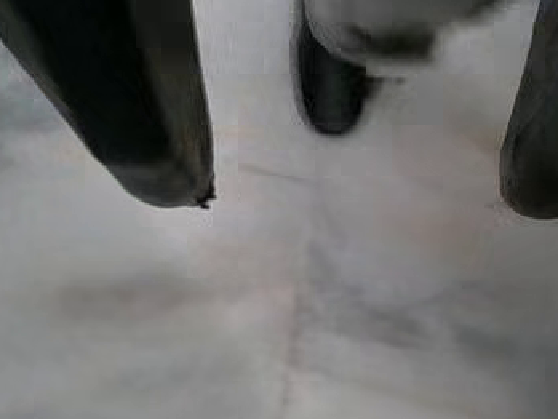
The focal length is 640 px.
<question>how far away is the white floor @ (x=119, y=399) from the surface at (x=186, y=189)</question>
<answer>56 centimeters</answer>
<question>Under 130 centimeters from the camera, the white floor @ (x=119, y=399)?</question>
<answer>Yes</answer>
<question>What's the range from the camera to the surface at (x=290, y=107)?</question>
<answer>Close to 61 centimeters.</answer>
